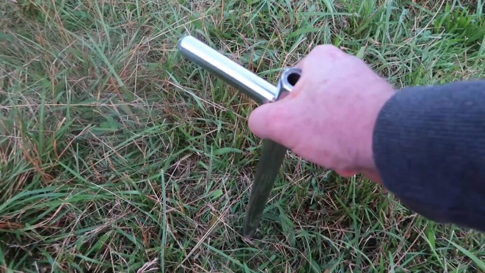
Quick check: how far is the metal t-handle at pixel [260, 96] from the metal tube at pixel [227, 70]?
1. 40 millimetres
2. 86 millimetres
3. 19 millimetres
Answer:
1
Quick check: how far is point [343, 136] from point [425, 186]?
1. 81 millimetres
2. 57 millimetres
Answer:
1
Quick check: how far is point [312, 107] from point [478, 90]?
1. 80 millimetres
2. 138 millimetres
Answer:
2
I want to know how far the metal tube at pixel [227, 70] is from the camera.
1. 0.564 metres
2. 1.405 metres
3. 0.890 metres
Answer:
1
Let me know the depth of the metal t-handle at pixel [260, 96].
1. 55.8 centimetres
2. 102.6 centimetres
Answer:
1
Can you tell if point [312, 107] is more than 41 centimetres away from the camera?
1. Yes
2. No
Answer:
1
